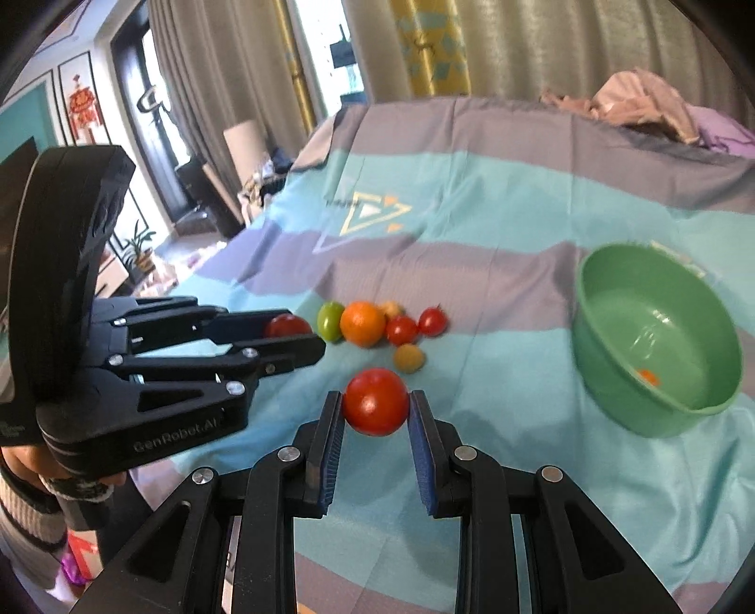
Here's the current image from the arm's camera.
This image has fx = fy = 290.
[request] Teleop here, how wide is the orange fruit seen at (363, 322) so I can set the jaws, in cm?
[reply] 4.4
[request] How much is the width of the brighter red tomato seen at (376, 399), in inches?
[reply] 1.0
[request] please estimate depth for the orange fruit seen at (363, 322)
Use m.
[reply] 0.274
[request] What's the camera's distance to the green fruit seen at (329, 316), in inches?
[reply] 11.7
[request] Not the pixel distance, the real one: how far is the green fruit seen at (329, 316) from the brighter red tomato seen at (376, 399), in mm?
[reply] 199
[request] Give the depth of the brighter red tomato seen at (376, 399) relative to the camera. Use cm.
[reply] 10.8
